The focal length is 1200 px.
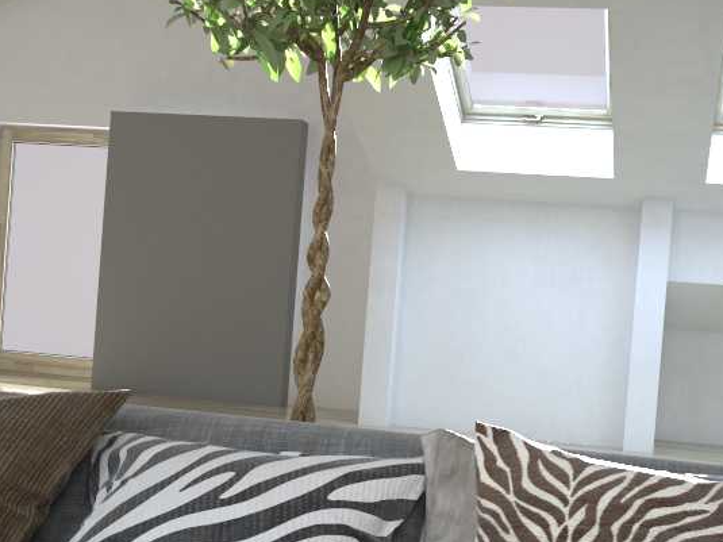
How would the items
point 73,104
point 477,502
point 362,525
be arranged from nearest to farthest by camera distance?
point 477,502 < point 362,525 < point 73,104

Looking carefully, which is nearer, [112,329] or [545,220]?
[545,220]

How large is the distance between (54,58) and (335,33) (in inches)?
327

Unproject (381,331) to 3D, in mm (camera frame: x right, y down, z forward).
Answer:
(145, 431, 8457)

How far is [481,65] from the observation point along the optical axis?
7626mm

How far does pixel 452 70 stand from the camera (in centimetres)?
764

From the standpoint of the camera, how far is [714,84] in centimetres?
669

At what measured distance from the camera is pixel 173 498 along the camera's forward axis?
1679mm

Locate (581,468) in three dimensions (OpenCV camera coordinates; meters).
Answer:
(0.28, 0.25, 1.51)

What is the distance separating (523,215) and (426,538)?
685 centimetres

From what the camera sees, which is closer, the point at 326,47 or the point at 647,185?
the point at 326,47

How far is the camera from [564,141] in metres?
7.97

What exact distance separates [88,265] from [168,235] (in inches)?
43.6

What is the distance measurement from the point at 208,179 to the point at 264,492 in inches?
316

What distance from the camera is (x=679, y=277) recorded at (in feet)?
26.7

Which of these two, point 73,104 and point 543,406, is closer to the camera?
point 543,406

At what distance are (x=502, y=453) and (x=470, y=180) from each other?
675cm

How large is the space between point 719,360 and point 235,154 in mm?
4041

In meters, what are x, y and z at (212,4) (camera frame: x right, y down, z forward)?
(-0.28, -0.50, 2.29)

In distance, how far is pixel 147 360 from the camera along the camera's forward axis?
9636 millimetres

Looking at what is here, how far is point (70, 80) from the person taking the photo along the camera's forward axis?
1024 cm

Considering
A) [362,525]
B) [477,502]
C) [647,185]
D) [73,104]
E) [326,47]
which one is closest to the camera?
[477,502]

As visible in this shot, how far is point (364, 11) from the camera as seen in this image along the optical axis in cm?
229
